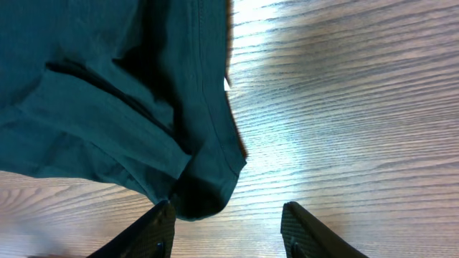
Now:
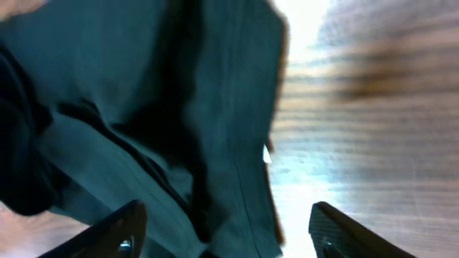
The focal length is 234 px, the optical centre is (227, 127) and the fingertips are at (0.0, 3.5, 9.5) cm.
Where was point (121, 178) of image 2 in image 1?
[114, 120]
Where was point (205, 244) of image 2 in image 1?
[189, 155]
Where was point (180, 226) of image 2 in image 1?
[168, 148]
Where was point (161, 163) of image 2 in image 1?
[147, 99]
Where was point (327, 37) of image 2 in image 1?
out of view
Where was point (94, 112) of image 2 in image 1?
[80, 69]
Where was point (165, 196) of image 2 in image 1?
[153, 127]
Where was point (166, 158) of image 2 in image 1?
[151, 91]
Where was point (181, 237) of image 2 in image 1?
[169, 157]
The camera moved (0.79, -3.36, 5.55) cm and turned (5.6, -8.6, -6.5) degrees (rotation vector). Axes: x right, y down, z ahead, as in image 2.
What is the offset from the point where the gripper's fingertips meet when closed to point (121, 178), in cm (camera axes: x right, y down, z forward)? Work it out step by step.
Match in image 1: (114, 120)
Lens distortion: small
Corrected for the turn = (114, 120) rotated by (-5.6, 8.6, 6.5) degrees = (155, 133)
Parallax in y = 133 − 178 = -45 px
Pixels from centre = 133 − 127 = 6 px
Depth = (focal length × move down − pixels from centre × move ahead) / parallax = (234 × (-3.36) − 6 × 5.55) / (-45) = (-786.24 − 33.3) / (-45) = -819.54 / (-45) = 18.2 cm
Right of the camera = (x − centre x) × depth / focal length = (121 − 227) × 18.2 / 234 = -8.2 cm
Down from the camera = (y − centre y) × depth / focal length = (178 − 127) × 18.2 / 234 = 4.0 cm
Offset = (right, down, depth) − fingertips = (-8.2, 4.0, 18.2) − (0.0, 3.5, 9.5) = (-8.2, 0.5, 8.7) cm
Would the fingertips close on that exact spot? no
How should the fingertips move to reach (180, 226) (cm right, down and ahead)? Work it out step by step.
Match in image 1: (168, 148)
Lens distortion: small
Corrected for the turn = (168, 148) rotated by (-5.6, 8.6, 6.5) degrees = (200, 166)
Parallax in y = 166 − 226 = -60 px
Pixels from centre = 166 − 127 = 39 px
Depth = (focal length × move down − pixels from centre × move ahead) / parallax = (234 × (-3.36) − 39 × 5.55) / (-60) = (-786.24 − 216.45) / (-60) = -1002.69 / (-60) = 16.7 cm
Right of the camera = (x − centre x) × depth / focal length = (180 − 227) × 16.7 / 234 = -3.4 cm
Down from the camera = (y − centre y) × depth / focal length = (226 − 127) × 16.7 / 234 = 7.1 cm
Offset = (right, down, depth) − fingertips = (-3.4, 7.1, 16.7) − (0.0, 3.5, 9.5) = (-3.4, 3.6, 7.2) cm
Would the fingertips close on that exact spot? no
